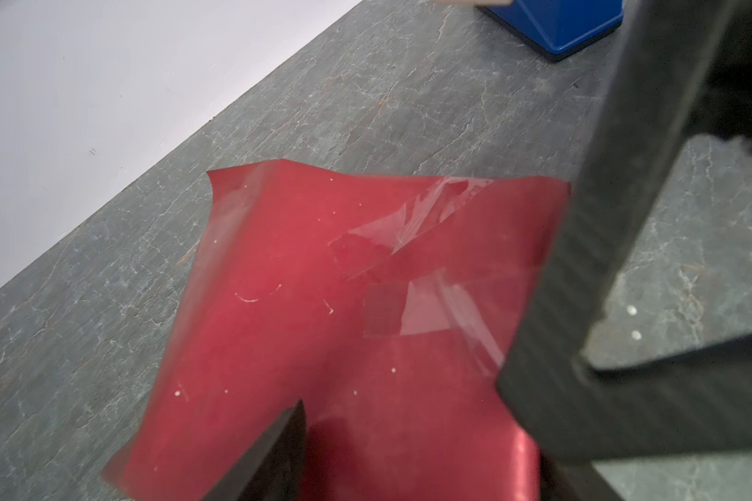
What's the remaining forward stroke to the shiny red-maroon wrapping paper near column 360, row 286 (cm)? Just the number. 3.5
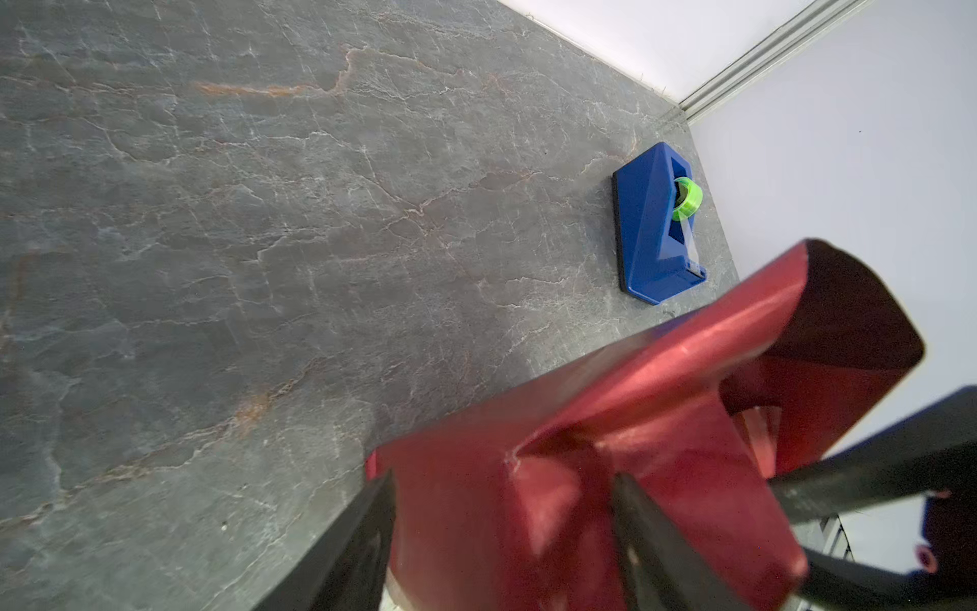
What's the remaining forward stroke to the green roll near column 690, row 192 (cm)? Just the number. 30.5
